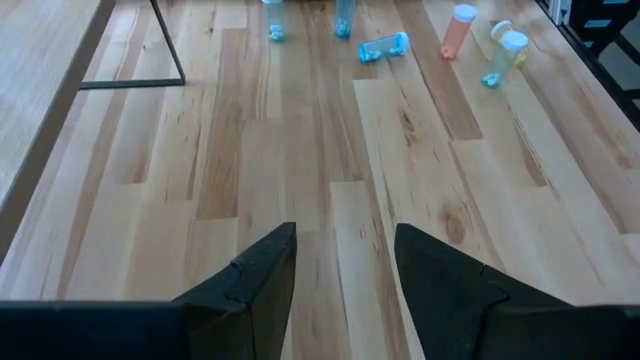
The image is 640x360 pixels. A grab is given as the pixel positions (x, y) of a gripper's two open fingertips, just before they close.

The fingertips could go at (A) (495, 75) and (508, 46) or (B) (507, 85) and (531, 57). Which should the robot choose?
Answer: A

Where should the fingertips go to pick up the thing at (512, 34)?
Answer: [[470, 53], [534, 66]]

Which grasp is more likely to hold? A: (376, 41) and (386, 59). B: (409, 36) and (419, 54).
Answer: A

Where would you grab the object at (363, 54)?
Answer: [[352, 54], [410, 48]]

